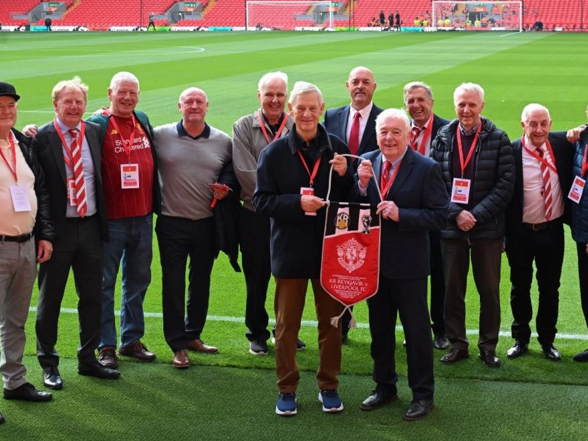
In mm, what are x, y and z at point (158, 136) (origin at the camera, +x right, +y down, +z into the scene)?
(-952, -594, 7257)

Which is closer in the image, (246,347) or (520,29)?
(246,347)

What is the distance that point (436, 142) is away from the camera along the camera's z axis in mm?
6918

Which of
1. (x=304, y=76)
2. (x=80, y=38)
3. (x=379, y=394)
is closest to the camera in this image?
(x=379, y=394)

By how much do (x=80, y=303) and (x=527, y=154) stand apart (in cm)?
321

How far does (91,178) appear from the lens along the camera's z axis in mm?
6716

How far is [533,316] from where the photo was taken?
848 centimetres

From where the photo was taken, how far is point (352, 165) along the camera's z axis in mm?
6204

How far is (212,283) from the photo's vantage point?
9.38 meters

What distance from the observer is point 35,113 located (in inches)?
818

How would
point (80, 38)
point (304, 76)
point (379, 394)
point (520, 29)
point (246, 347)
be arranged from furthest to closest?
1. point (520, 29)
2. point (80, 38)
3. point (304, 76)
4. point (246, 347)
5. point (379, 394)

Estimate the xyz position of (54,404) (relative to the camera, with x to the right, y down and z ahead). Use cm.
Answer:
(-148, 114, 641)

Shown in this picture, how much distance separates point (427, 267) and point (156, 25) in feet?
243

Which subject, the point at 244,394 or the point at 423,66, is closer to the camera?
the point at 244,394

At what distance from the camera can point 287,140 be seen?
6060 millimetres

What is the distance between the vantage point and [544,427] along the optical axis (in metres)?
5.86

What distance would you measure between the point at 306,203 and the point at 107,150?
70.2 inches

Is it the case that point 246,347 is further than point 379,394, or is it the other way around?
point 246,347

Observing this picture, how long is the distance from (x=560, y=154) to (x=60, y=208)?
3364 mm

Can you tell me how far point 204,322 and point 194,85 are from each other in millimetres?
18621

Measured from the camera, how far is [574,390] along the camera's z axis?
645 cm

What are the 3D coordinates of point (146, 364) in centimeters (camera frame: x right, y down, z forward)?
(-103, 100, 719)

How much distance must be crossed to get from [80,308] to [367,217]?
2.18 metres
